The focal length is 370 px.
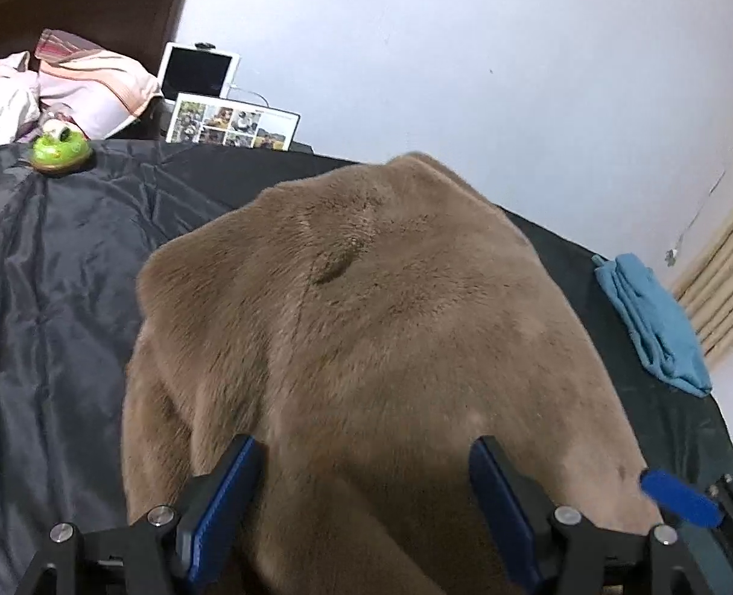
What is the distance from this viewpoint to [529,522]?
0.212 feet

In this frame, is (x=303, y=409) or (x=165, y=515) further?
(x=303, y=409)

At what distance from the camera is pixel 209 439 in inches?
3.78

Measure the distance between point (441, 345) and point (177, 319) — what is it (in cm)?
9.3

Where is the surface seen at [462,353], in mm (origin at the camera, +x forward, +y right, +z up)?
(134, 36, -20)

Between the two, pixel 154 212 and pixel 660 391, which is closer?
pixel 154 212

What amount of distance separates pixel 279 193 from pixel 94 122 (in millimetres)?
893

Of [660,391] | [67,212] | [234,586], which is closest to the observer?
[234,586]

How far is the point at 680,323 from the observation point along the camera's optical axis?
476mm

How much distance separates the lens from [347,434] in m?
0.103

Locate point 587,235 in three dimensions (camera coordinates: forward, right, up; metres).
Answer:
(1.084, 0.738, 0.229)

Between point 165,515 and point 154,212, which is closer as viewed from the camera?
point 165,515

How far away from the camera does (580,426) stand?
134mm

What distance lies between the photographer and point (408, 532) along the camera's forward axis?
90mm

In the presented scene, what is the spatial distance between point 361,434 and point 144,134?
3.161 feet

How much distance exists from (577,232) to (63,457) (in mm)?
1316

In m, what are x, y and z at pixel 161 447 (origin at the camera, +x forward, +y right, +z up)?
(0.100, -0.067, -0.047)

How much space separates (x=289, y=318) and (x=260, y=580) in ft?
0.265

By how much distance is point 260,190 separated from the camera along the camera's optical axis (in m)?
0.353

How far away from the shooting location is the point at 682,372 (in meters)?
0.406

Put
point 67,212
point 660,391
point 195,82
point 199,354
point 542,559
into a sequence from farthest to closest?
point 195,82 > point 660,391 > point 67,212 > point 199,354 > point 542,559

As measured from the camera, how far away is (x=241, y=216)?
0.135 m

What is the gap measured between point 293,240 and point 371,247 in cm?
3.3
